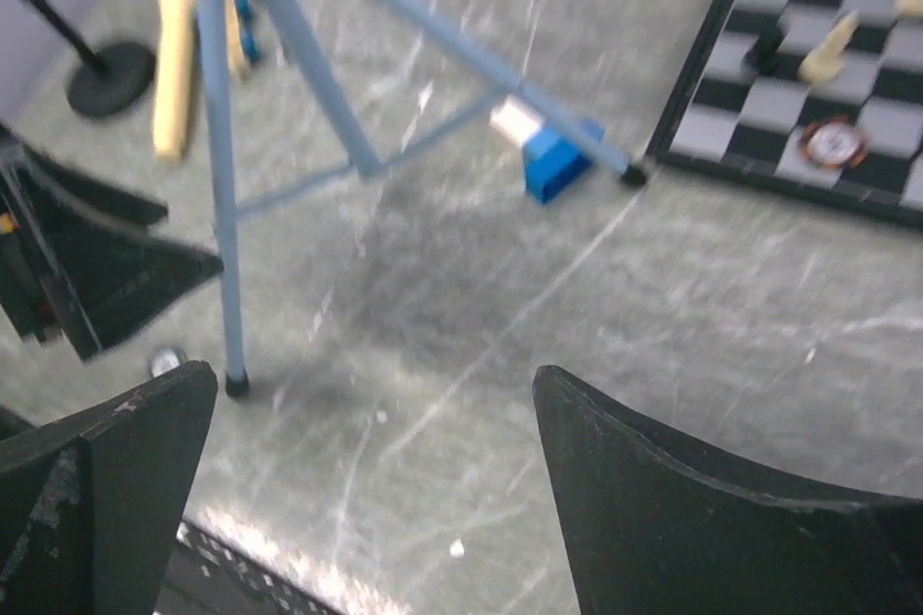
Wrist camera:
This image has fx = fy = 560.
Prompt: would 20 cm of forward travel leave the gripper short of the stand seen at (507, 83)
Response: yep

Prompt: left or right for the stand seen at (507, 83)
Response: Looks like right.

